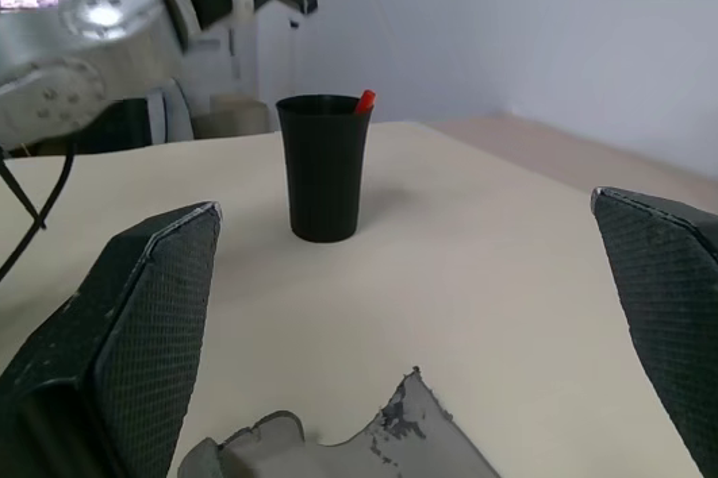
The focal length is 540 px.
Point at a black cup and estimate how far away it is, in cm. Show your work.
Location: (329, 203)
Edges: (323, 95), (323, 242)
Size in pixels = 242 - 95 = 147 px
True size ~ 13.6 cm
Depth = focal length * true size / size in pixels = 540 * 13.6 / 147 = 50.0 cm
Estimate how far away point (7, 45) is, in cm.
27.5
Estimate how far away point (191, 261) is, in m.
0.085
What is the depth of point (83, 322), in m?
0.062
